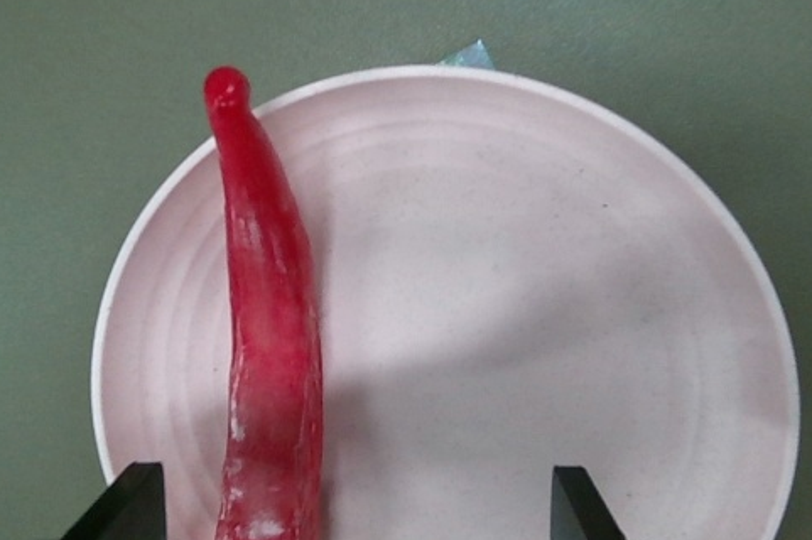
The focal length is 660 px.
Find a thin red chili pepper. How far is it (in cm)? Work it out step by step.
Location: (265, 360)
Opposite edges: (232, 341), (320, 339)
Size in the image = √((320 - 232)² + (341 - 339)²) = 88 px
Actual size ≈ 2.4 cm
Distance = focal length · actual size / size in the image = 660 · 2.4 / 88 = 18.0 cm
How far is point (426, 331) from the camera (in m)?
0.195
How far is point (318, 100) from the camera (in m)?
0.172
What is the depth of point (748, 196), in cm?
18.6
